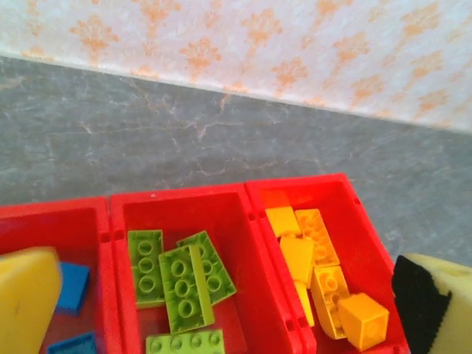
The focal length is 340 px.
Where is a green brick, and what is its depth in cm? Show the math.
Location: (220, 287)
Endpoints: (191, 236), (224, 298)
Apparent span = √((224 - 191)² + (298 - 236)²) = 70 px
Actual span ≈ 6.3 cm
Depth = focal length · actual span / apparent span = 340 · 6.3 / 70 = 30.6 cm
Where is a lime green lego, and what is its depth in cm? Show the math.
Location: (144, 242)
Endpoints: (145, 230), (147, 308)
Apparent span = √((147 - 145)² + (308 - 230)²) = 78 px
Actual span ≈ 6.6 cm
Depth = focal length · actual span / apparent span = 340 · 6.6 / 78 = 28.8 cm
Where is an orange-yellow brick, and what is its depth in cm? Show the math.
Location: (364, 319)
Endpoints: (343, 328), (387, 310)
Apparent span = √((387 - 343)² + (328 - 310)²) = 48 px
Actual span ≈ 4.2 cm
Depth = focal length · actual span / apparent span = 340 · 4.2 / 48 = 29.8 cm
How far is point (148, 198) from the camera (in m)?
0.274
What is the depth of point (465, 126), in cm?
66.3
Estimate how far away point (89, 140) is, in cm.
38.3
